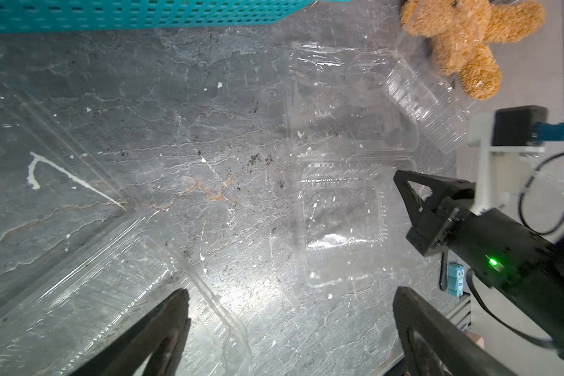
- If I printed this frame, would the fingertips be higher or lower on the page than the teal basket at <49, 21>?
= lower
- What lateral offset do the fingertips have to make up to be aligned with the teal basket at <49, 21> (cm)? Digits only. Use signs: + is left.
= +16.8
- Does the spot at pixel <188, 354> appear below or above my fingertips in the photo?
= below
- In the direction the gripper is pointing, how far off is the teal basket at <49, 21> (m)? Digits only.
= 0.116
